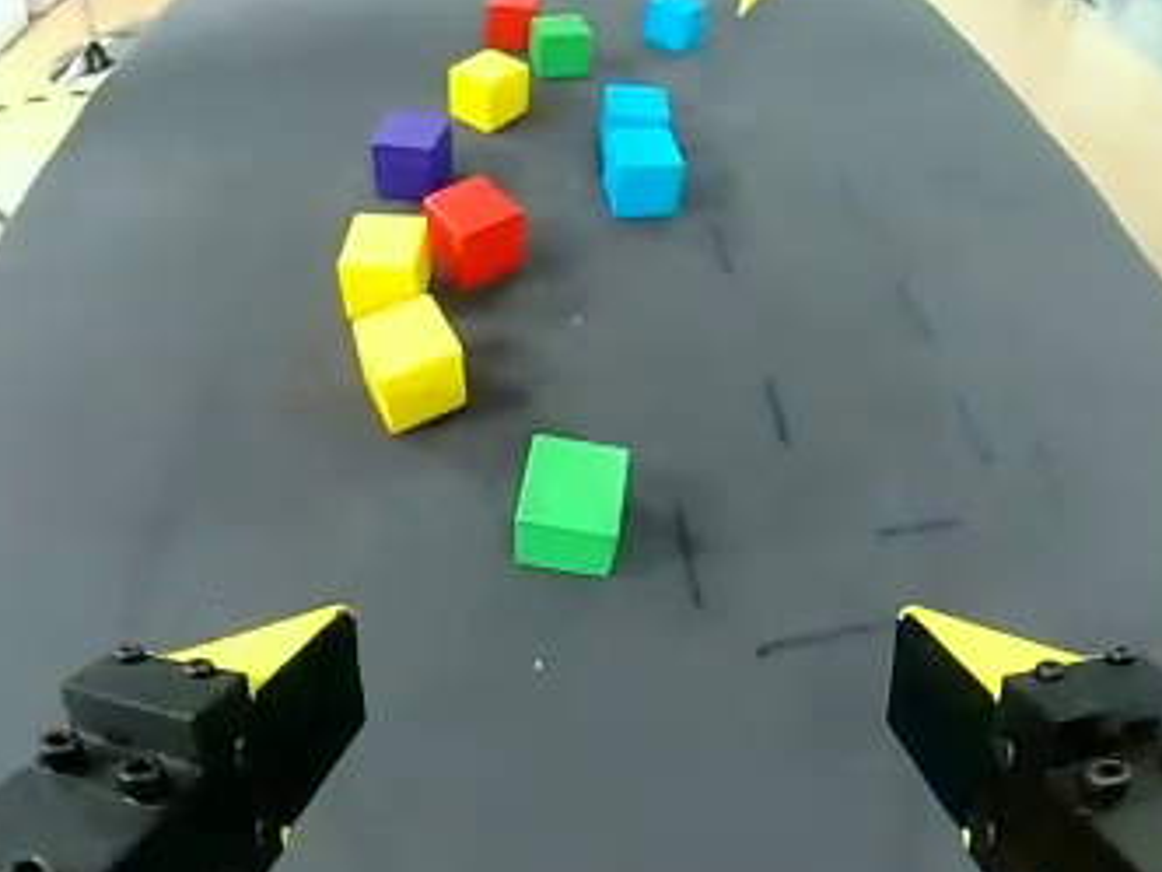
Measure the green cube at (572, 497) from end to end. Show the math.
Physical size ≈ 3.9 cm
Edges: (560, 568), (582, 441)
Apparent size = sqrt((582 - 560)^2 + (568 - 441)^2) = 129 px
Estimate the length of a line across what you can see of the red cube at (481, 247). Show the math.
Physical size ≈ 4.2 cm
Edges: (461, 184), (493, 281)
Apparent size = sqrt((493 - 461)^2 + (281 - 184)^2) = 102 px
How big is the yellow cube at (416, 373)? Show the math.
Physical size ≈ 4.1 cm
Edges: (391, 309), (435, 420)
Apparent size = sqrt((435 - 391)^2 + (420 - 309)^2) = 119 px
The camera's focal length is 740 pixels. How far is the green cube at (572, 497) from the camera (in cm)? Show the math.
Depth = focal length * physical size / apparent size = 740 * 3.9 / 129 = 22.4 cm
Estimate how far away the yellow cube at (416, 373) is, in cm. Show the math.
Depth = focal length * physical size / apparent size = 740 * 4.1 / 119 = 25.5 cm
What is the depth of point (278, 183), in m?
0.326
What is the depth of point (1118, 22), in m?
3.340
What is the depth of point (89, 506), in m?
0.206
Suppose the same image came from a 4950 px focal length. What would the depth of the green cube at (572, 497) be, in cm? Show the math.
Depth = focal length * physical size / apparent size = 4950 * 3.9 / 129 = 149.7 cm
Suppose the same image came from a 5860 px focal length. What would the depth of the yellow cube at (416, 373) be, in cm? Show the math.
Depth = focal length * physical size / apparent size = 5860 * 4.1 / 119 = 201.9 cm
